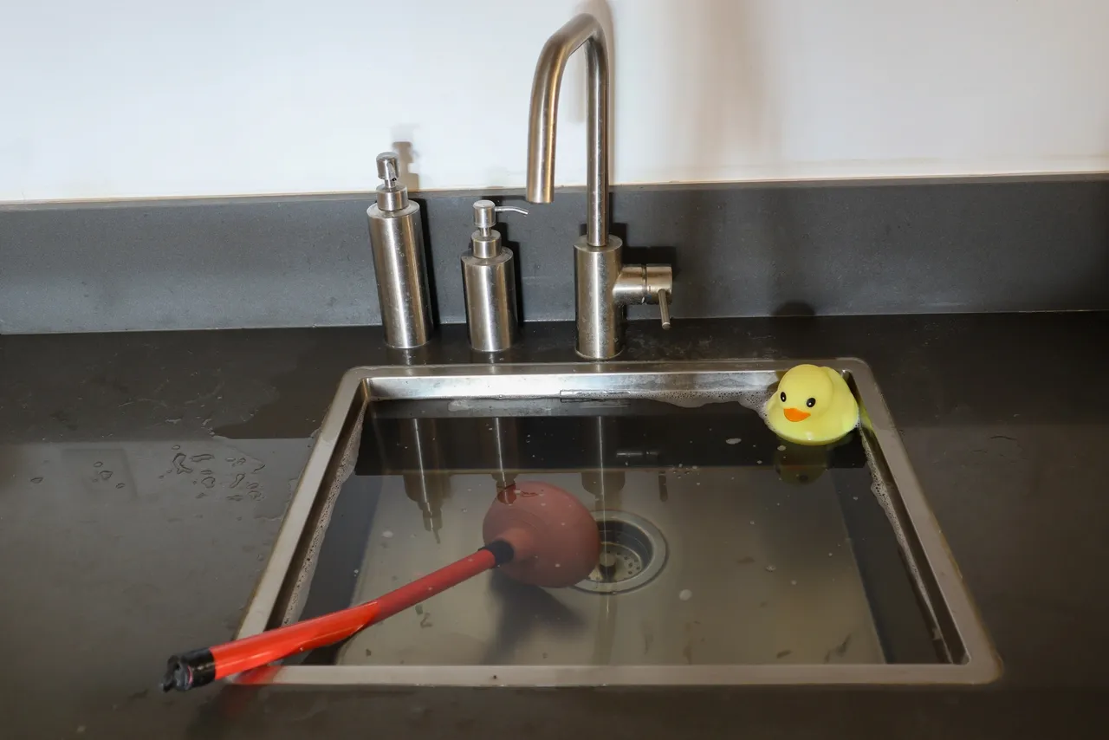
Question: Could you check if the sink drain strainer is closer to the camera than 0.6 metres? Write 1 for yes and 0 for no.
Answer: 0

Question: depth from camera for the stainless steel sink basin
Answer: 1.43 metres

Question: how far away is the surface at <126, 108> from the camera in this shot
Answer: 1.52 metres

Question: Give me the range from the camera to the short soap dispenser near <489, 282>.
Answer: 1.51 metres

